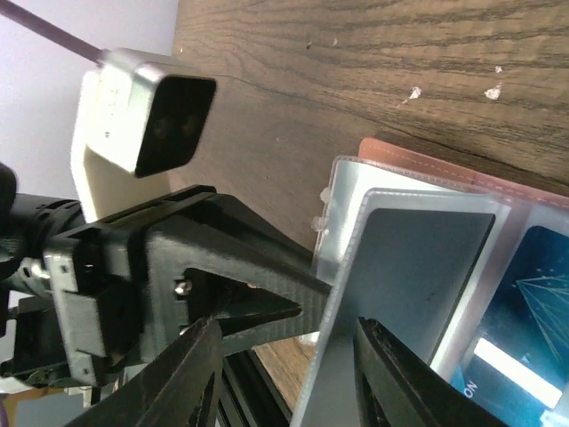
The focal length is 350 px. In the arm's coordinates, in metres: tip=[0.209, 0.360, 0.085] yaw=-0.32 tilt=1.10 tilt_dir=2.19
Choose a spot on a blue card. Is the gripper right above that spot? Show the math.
Blue card: at (512, 371)
Where the gripper would land: (335, 331)
Gap right in the picture ≈ 0.028 m
Gap up in the picture ≈ -0.012 m
Picture right, in the arm's axes = (cos(yaw), sin(yaw)) = (cos(-0.32), sin(-0.32)) = (0.949, -0.315)
Picture up, in the arm's axes = (-sin(yaw), cos(yaw)) = (0.315, 0.949)
Move = gap right * picture right + gap up * picture up = 0.028 * (0.949, -0.315) + (-0.012) * (0.315, 0.949) = (0.023, -0.020) m
Target = tip + move = (0.209, 0.360) + (0.023, -0.020) = (0.232, 0.340) m
Distance to move = sqrt(0.023^2 + (-0.020)^2) = 0.030 m
Lined up (within 0.02 m)? 0.030 >= 0.02, so no
